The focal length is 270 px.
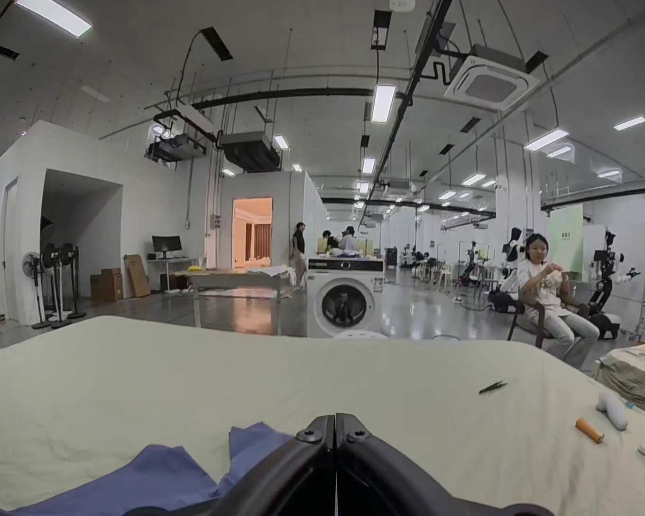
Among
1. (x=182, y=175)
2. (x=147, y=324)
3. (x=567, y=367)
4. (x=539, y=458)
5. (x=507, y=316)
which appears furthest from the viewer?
(x=182, y=175)

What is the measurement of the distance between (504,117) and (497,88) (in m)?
2.835

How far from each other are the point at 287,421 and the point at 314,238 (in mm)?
7474

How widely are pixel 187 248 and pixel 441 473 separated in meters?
7.250

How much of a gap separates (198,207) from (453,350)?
23.000 feet

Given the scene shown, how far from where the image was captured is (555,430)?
1.000 ft

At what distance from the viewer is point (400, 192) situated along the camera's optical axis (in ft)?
26.007

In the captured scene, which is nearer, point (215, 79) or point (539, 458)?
point (539, 458)

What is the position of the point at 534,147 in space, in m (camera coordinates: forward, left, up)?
(4.252, -4.341, 2.543)

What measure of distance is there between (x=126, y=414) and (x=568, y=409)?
948 mm

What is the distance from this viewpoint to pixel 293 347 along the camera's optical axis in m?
0.839

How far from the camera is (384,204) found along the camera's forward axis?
311.02 inches

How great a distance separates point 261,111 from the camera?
7333 mm

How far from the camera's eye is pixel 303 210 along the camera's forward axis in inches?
282.35

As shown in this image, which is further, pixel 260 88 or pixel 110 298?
pixel 260 88

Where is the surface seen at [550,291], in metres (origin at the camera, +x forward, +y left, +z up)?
(1.613, -1.800, -0.192)

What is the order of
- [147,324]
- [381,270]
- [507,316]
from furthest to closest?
[507,316], [381,270], [147,324]

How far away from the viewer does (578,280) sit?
331.2 centimetres

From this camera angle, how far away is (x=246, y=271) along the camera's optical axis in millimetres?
2000

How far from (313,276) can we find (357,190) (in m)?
6.888

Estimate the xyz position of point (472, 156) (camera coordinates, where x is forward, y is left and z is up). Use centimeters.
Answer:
(746.1, -466.3, 341.5)

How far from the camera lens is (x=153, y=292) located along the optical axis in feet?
17.846

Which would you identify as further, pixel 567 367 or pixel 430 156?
pixel 430 156
